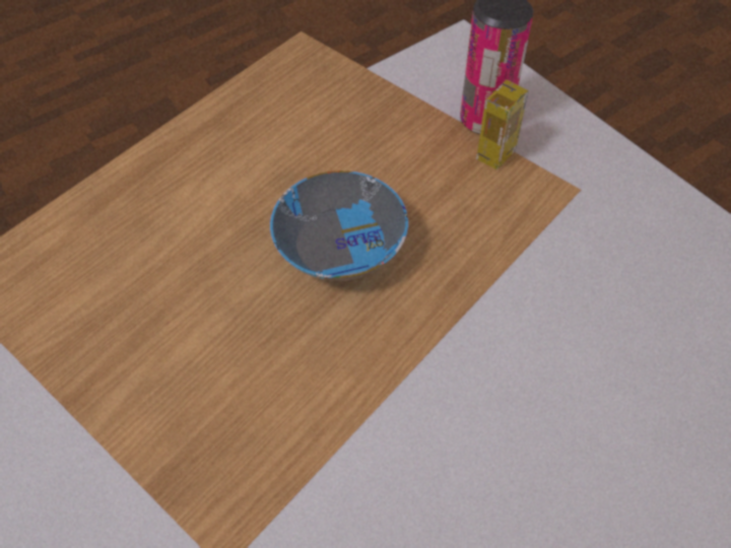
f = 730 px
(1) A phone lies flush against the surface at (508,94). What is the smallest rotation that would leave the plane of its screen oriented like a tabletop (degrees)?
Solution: 0°
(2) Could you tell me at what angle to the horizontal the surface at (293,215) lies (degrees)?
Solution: 54°
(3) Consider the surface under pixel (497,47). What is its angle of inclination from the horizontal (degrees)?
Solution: 90°
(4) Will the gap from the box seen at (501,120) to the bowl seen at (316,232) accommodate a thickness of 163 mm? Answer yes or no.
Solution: no
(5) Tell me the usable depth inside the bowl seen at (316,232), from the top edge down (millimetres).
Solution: 29 mm
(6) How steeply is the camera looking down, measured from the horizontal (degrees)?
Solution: 55°
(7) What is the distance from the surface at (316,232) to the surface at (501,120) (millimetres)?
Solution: 197 mm
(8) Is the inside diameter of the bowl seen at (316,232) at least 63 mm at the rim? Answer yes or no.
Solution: yes
